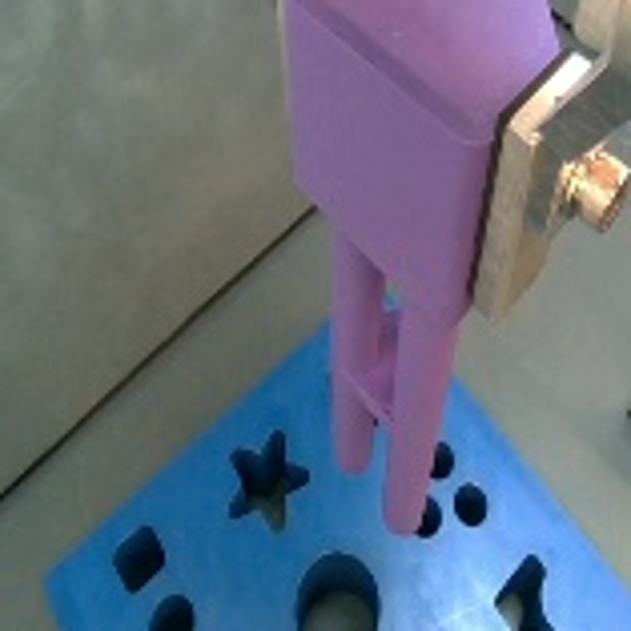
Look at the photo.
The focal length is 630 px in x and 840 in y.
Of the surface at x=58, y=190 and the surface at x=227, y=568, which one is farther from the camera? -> The surface at x=58, y=190.
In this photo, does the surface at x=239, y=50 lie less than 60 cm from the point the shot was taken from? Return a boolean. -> True
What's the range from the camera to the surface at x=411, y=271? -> About 15 cm.
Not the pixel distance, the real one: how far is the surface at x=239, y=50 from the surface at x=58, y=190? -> About 14 cm.
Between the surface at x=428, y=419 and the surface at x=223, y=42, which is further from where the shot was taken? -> The surface at x=223, y=42.
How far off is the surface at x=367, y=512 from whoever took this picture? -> About 33 cm.
